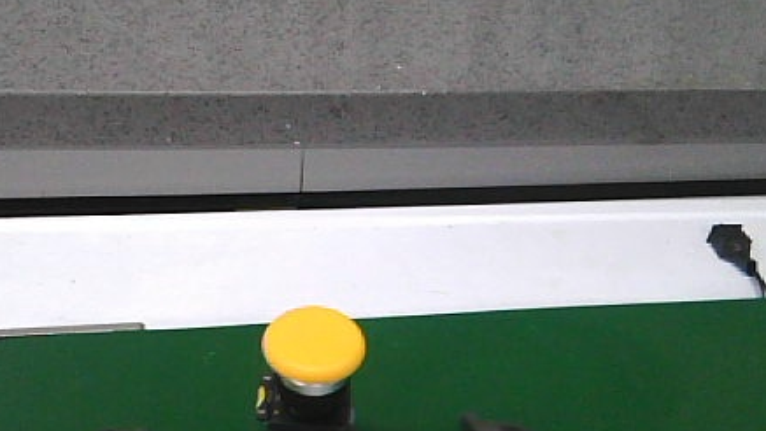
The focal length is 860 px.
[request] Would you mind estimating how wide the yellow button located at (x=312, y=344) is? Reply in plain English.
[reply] The span of the yellow button located at (x=312, y=344) from edge to edge is 4.0cm.
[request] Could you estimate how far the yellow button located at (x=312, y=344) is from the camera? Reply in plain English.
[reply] The image puts the yellow button located at (x=312, y=344) at a depth of 33.0cm.
